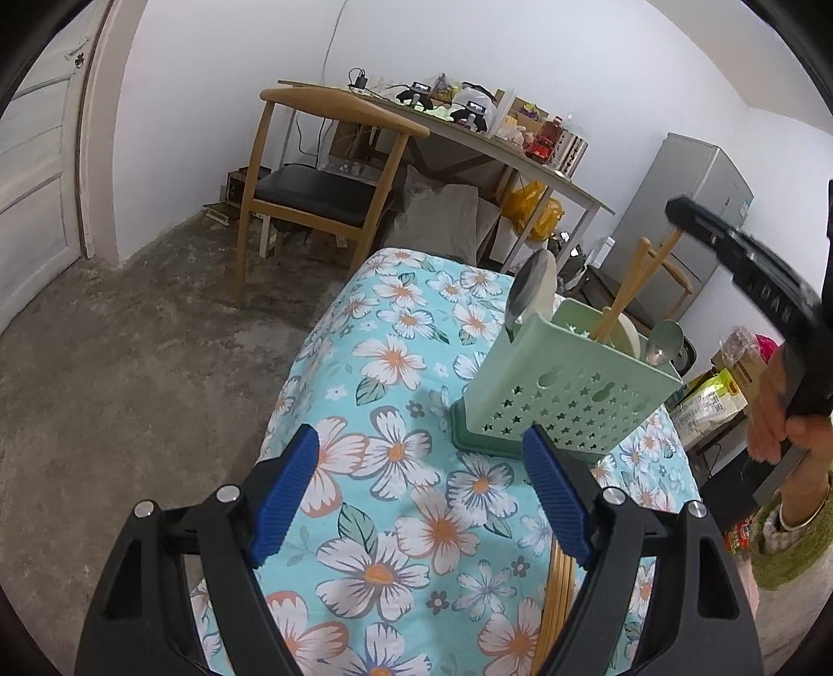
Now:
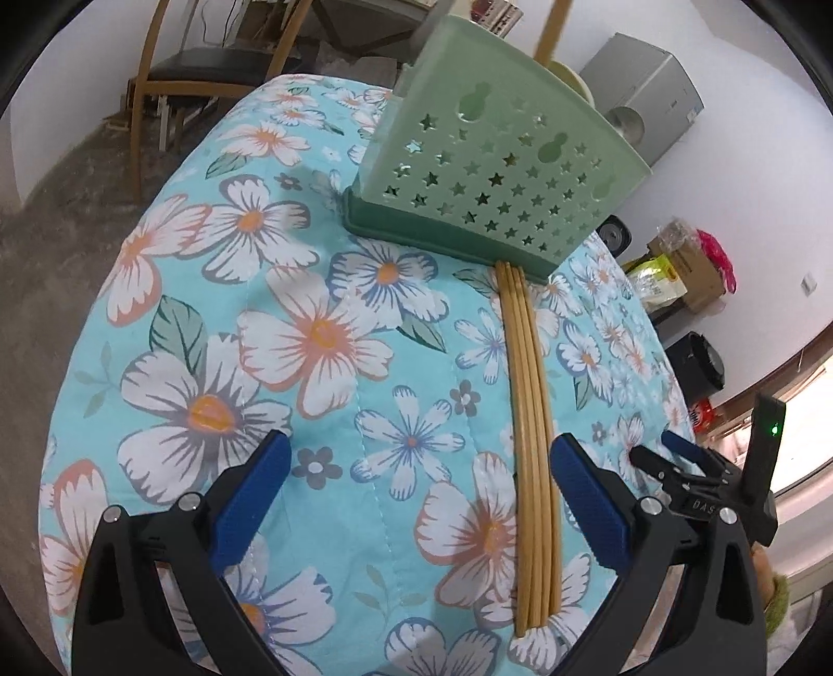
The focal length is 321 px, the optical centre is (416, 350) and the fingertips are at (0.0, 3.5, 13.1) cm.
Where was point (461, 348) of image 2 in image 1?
[521, 535]
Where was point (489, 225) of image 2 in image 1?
[554, 440]
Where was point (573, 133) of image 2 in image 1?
[619, 380]
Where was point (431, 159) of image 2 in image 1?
[517, 409]
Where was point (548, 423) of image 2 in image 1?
[571, 582]
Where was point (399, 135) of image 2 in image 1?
[497, 396]
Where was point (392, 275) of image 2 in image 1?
[484, 486]
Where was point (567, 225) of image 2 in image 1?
[612, 431]
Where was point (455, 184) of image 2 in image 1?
[532, 421]
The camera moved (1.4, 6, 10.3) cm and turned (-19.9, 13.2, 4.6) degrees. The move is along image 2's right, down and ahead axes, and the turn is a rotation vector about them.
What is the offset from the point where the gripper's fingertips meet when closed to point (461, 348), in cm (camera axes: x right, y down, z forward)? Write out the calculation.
Match in image 1: (521, 535)
Lens distortion: too large to triangulate
Estimated depth ~ 16.7 cm
Right of the camera = (x - centre x) * depth / focal length = (461 - 416) * 16.7 / 321 = 2.3 cm
Down from the camera = (y - centre y) * depth / focal length = (348 - 350) * 16.7 / 321 = -0.1 cm
From the fingertips = (right, down, depth) - fingertips = (2.3, -0.1, 16.7) - (0.0, 3.5, 13.1) = (2.3, -3.6, 3.6) cm
Between the fingers? no
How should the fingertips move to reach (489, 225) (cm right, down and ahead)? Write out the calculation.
Match in image 1: (554, 440)
Lens distortion: too large to triangulate
Estimated depth ~ 20.3 cm
Right of the camera ~ 5.0 cm
Down from the camera ~ -8.5 cm
From the fingertips = (right, down, depth) - fingertips = (5.0, -8.5, 20.3) - (0.0, 3.5, 13.1) = (5.0, -12.0, 7.2) cm
Between the fingers? no
